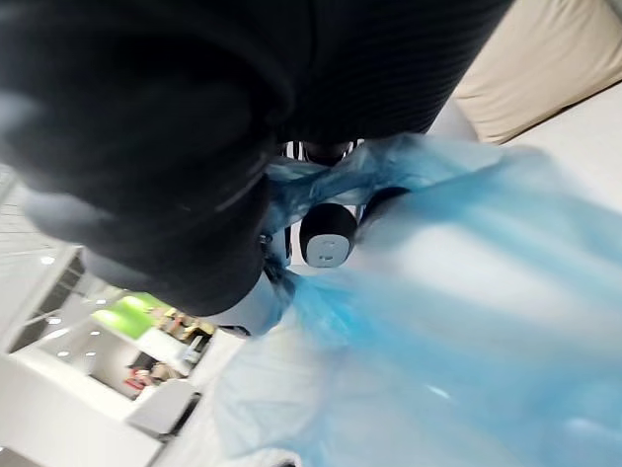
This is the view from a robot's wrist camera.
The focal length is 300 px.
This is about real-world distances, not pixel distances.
### Estimate the distance that separates pixel 96,212 and pixel 257,306.
0.055 meters

### Is pixel 181,139 further back in the scene than pixel 257,306?
no

### How far is pixel 526,258 located from pixel 543,422?
0.063 meters

### distance camera pixel 304,359
0.141 meters

### How far is pixel 304,359 located from pixel 598,50?
0.694 meters

### Is pixel 96,212 nearer than 0.029 meters to the camera or not?
no

### How far off is pixel 526,258 from whoever took this picture?
0.128 meters

